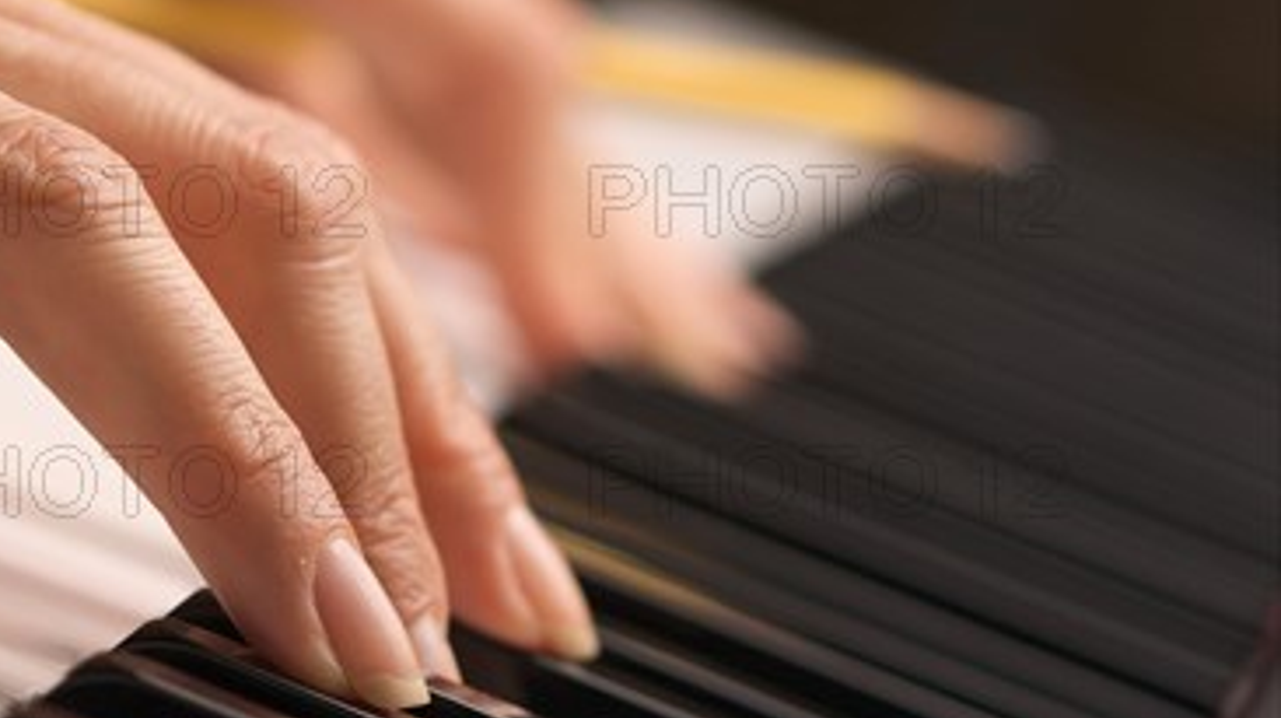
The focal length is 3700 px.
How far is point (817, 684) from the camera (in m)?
0.338
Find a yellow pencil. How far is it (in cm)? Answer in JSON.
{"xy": [600, 57], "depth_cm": 55.2}
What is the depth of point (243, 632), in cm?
31.4
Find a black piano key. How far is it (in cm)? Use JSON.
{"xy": [904, 541], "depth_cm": 38.3}
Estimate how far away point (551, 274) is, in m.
0.461
